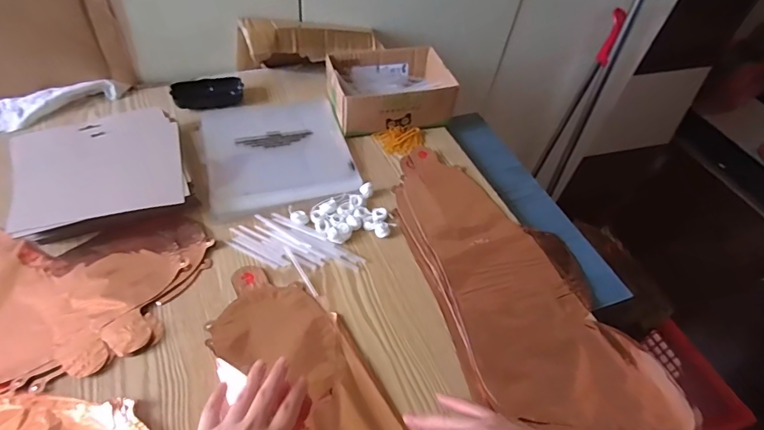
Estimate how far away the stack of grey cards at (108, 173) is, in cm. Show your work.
Endpoints: (12, 191), (181, 155)
True size ≈ 22.4 cm
Size in pixels = √((181 − 12)² + (191 − 155)²) = 173 px
Focal length ≈ 440 px
Distance from the camera = focal length × true size / size in pixels = 440 × 22.4 / 173 = 57.0 cm
